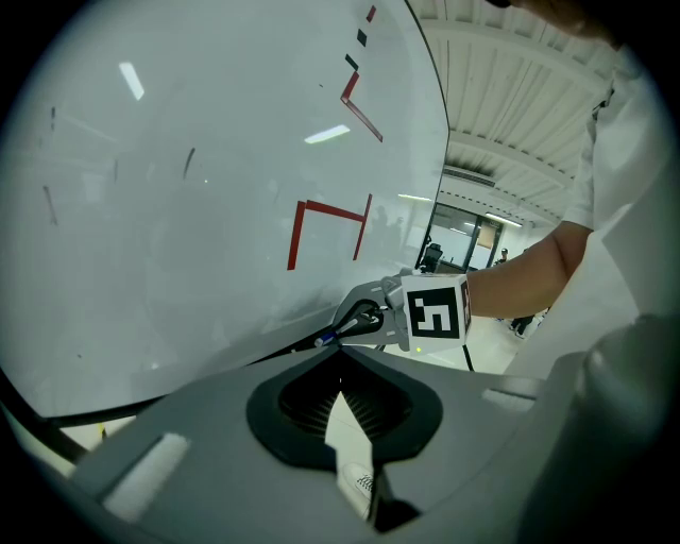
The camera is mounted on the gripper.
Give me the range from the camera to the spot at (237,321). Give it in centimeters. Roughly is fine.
15

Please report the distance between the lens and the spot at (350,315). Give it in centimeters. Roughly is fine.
25

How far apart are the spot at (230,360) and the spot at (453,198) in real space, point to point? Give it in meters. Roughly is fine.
4.58

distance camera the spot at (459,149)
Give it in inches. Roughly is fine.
70

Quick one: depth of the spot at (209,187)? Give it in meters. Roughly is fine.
0.09

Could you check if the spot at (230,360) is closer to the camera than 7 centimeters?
nope

